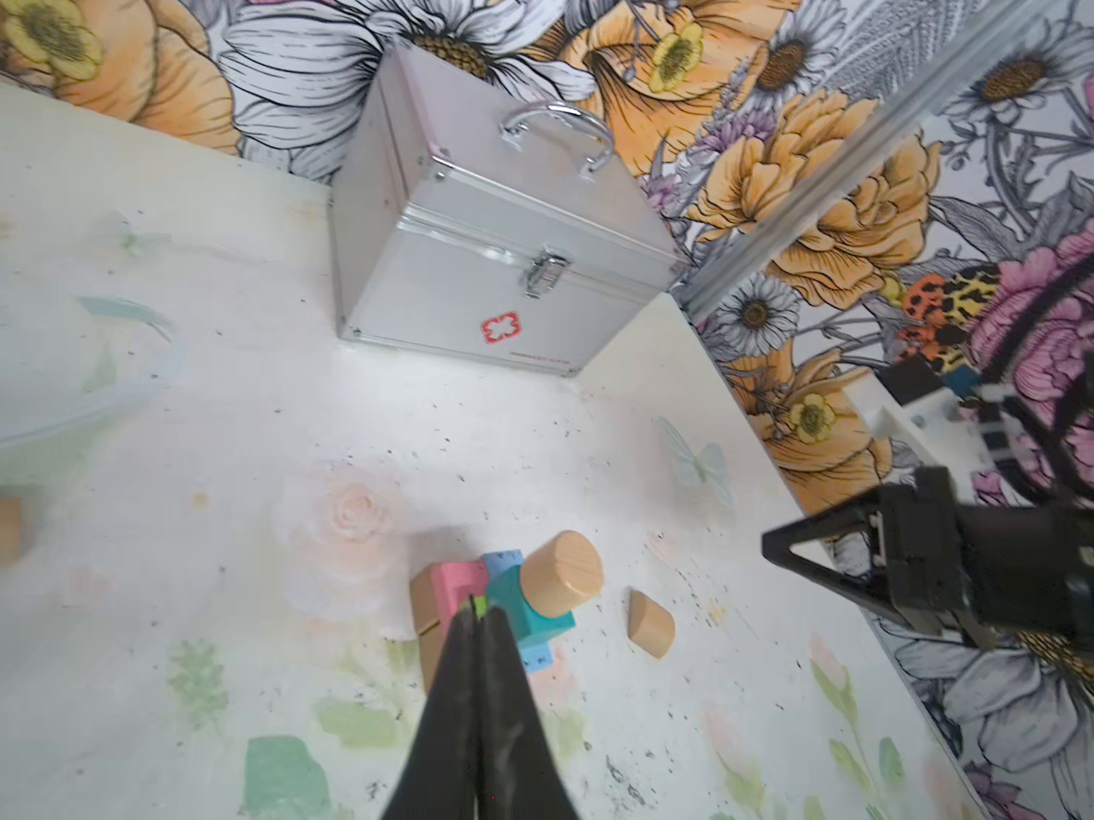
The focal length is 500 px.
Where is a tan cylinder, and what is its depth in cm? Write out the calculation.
Pixel: (561, 574)
Edge pixels: (527, 600), (596, 551)
Size in the image = √((596 − 527)² + (600 − 551)²) = 85 px
Physical size ≈ 3.9 cm
Distance = focal length × physical size ÷ size in the image = 500 × 3.9 ÷ 85 = 22.9 cm
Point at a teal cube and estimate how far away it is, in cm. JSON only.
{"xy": [536, 628], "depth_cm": 23.5}
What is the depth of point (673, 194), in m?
0.669
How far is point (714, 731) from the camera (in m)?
0.364
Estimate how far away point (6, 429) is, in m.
0.250
